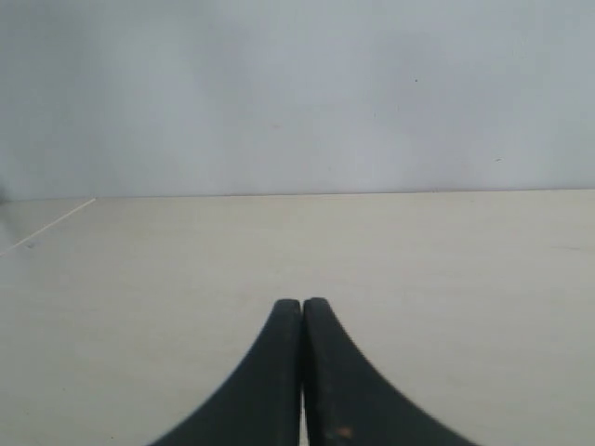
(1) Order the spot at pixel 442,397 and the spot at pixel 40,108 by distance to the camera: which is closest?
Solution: The spot at pixel 442,397.
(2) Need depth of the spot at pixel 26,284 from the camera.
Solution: ~71.0 centimetres.
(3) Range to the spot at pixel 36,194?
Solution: ~108.9 centimetres.
